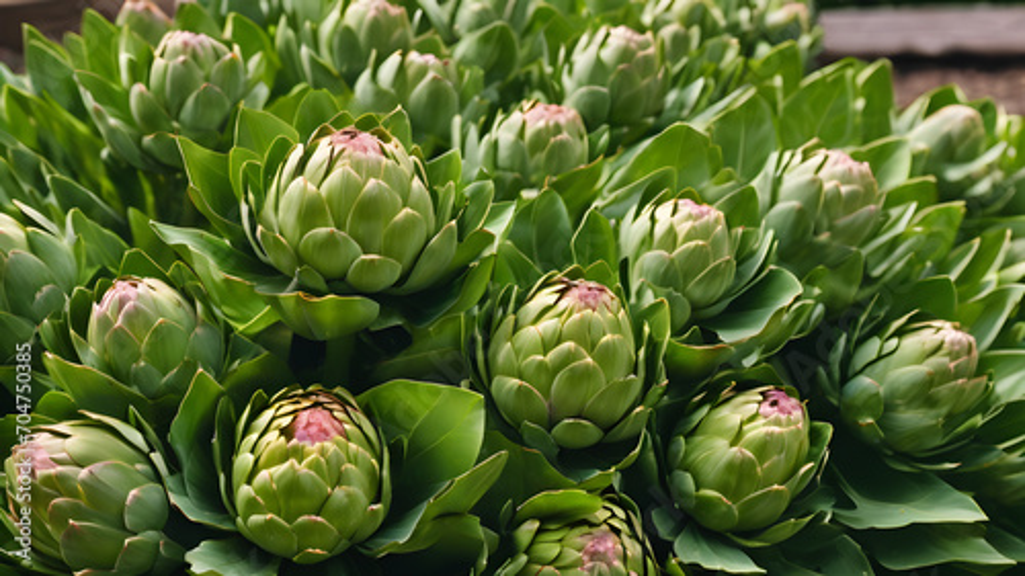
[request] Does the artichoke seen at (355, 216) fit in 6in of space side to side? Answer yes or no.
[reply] Yes.
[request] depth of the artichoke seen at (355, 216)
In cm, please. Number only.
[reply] 77.4
